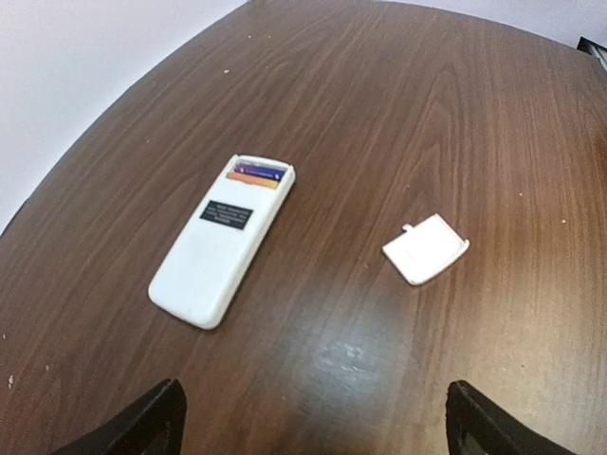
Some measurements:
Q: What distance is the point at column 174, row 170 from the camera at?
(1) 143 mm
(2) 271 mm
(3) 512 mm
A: 2
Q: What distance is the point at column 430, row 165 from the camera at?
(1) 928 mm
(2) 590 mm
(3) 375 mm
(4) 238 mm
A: 4
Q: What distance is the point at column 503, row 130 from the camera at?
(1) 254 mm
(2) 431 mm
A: 1
